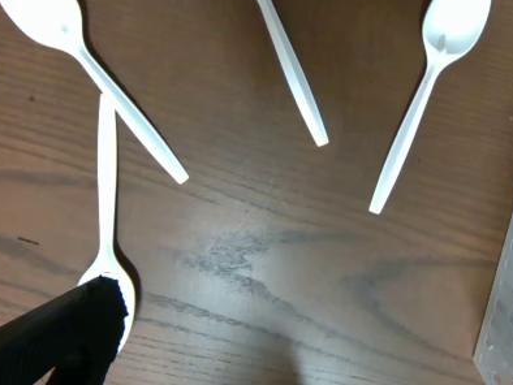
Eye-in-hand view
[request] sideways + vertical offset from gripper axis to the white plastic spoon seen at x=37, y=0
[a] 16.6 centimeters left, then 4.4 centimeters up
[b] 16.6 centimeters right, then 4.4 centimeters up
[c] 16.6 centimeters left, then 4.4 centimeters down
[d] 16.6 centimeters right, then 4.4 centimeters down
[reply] a
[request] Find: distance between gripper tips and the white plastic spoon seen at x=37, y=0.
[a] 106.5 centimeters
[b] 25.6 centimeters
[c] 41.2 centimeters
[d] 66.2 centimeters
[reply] b
